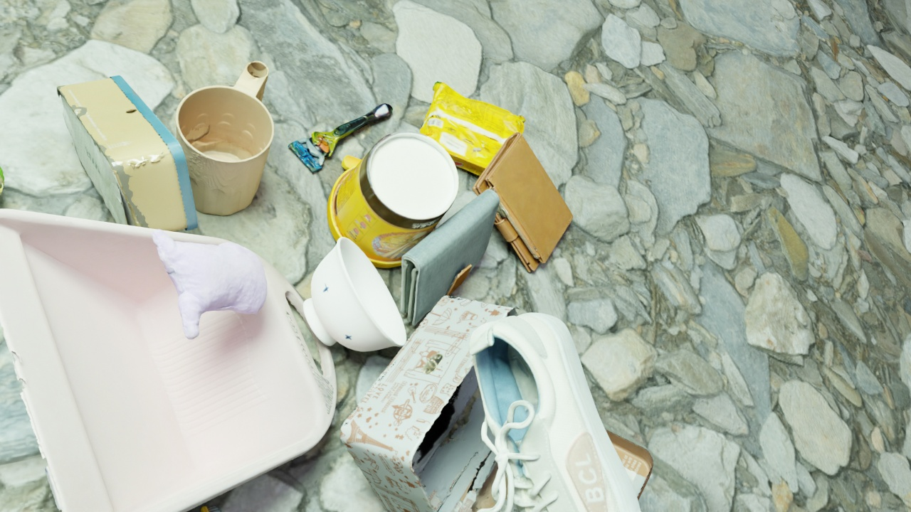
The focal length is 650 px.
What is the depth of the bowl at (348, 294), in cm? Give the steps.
Opposite edges: (349, 239), (349, 349)
Actual size ≈ 10.5 cm
Apparent size = 349 - 239 = 110 px
Distance from the camera = focal length · actual size / apparent size = 650 · 10.5 / 110 = 62.0 cm
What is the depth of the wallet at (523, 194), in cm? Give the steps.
Opposite edges: (493, 157), (554, 250)
Actual size ≈ 12.9 cm
Apparent size = √((554 - 493)² + (250 - 157)²) = 111 px
Distance from the camera = focal length · actual size / apparent size = 650 · 12.9 / 111 = 75.5 cm
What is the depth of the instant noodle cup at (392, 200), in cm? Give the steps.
Opposite edges: (431, 138), (354, 242)
Actual size ≈ 13.2 cm
Apparent size = √((431 - 354)² + (242 - 138)²) = 129 px
Distance from the camera = focal length · actual size / apparent size = 650 · 13.2 / 129 = 66.5 cm
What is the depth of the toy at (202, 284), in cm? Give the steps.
Opposite edges: (157, 230), (193, 338)
Actual size ≈ 9.0 cm
Apparent size = √((193 - 157)² + (338 - 230)²) = 114 px
Distance from the camera = focal length · actual size / apparent size = 650 · 9.0 / 114 = 51.3 cm
